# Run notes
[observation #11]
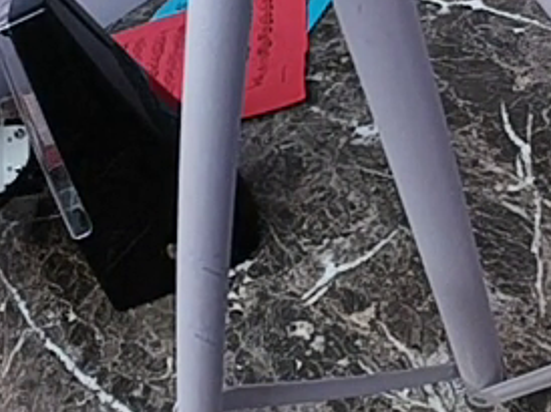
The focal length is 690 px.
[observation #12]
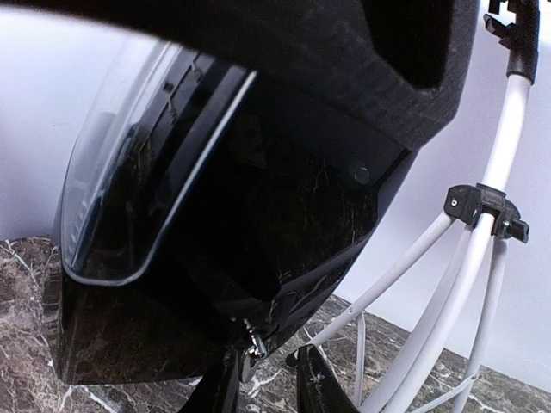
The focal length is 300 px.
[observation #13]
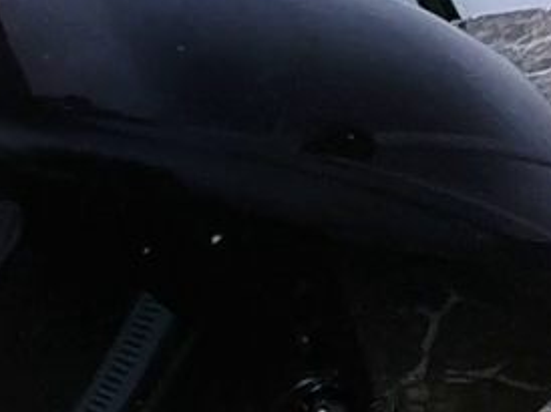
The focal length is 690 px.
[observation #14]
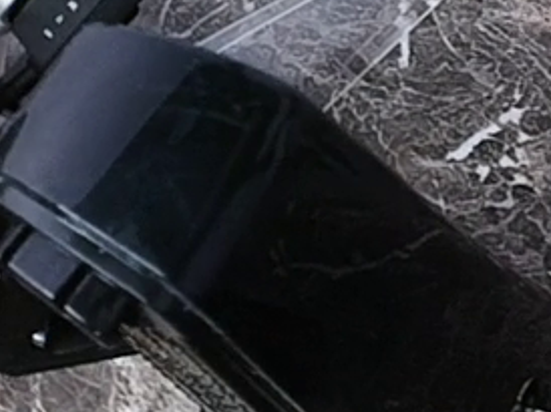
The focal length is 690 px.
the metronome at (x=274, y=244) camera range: 0.075 m.
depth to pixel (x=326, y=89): 0.319 m.
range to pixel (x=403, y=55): 0.313 m.
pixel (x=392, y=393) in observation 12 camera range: 0.213 m.
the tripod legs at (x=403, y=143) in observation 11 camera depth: 0.181 m.
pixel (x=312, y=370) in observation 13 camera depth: 0.095 m.
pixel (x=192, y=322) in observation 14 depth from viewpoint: 0.071 m.
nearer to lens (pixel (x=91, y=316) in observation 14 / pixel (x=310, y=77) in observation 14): Pixel (x=91, y=316) in observation 14.
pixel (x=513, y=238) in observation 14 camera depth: 0.257 m.
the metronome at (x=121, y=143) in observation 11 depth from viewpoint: 0.382 m.
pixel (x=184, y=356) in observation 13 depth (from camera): 0.090 m.
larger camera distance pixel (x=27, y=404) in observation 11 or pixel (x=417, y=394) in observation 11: Pixel (x=27, y=404) in observation 11.
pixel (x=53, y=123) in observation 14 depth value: 0.079 m.
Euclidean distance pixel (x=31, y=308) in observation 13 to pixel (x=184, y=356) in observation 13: 0.021 m.
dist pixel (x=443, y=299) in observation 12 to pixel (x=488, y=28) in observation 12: 0.207 m.
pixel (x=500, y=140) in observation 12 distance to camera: 0.161 m.
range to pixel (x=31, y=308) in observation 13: 0.082 m.
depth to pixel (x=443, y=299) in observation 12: 0.189 m.
